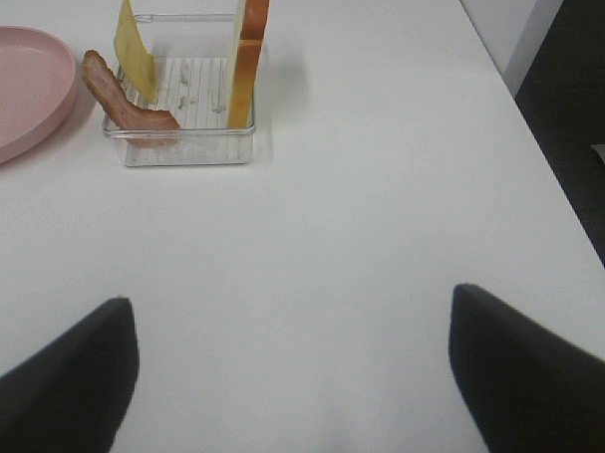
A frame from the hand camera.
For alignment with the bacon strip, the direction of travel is left.
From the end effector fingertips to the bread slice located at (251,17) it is 35 cm.
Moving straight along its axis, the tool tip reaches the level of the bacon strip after 34 cm.
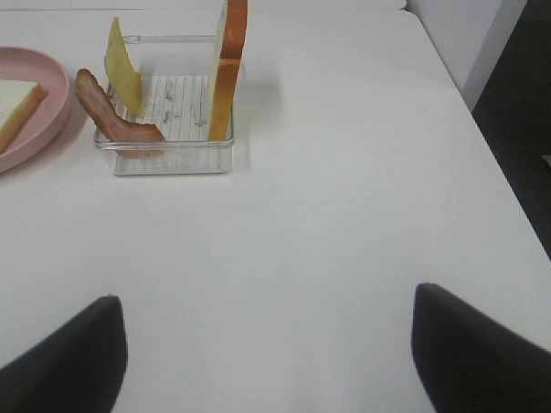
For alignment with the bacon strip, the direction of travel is left.
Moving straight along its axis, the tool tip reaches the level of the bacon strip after 34 cm.
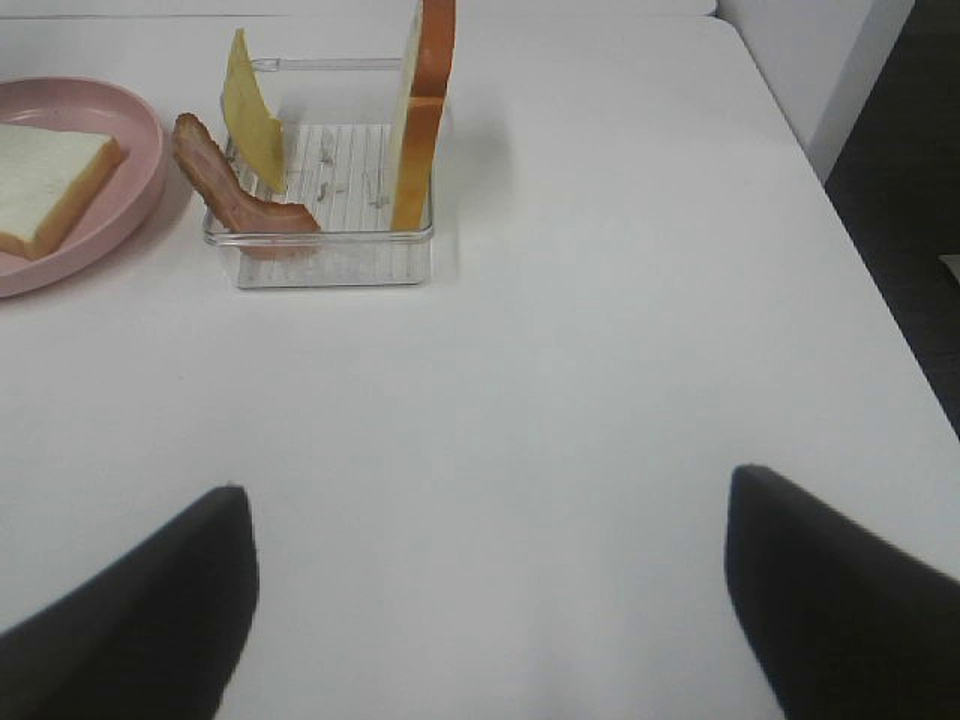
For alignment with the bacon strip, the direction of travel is left.
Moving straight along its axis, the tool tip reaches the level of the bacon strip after 34 cm.
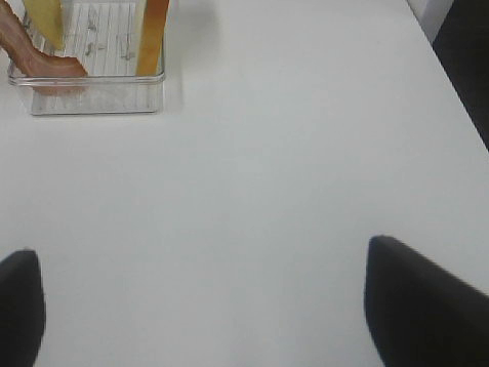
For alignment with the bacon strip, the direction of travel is left.
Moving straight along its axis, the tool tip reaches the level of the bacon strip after 34 cm.
